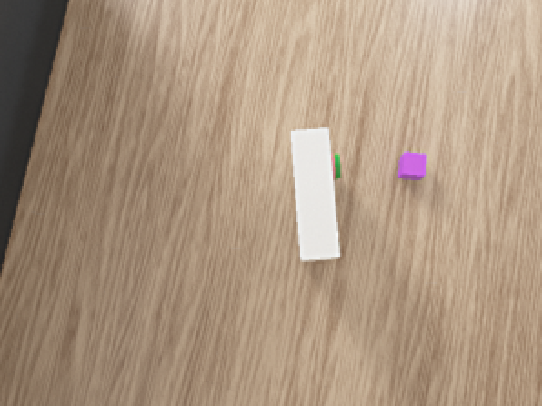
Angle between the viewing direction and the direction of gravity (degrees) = 10°
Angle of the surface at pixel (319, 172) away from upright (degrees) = 90°
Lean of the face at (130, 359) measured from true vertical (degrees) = 90°
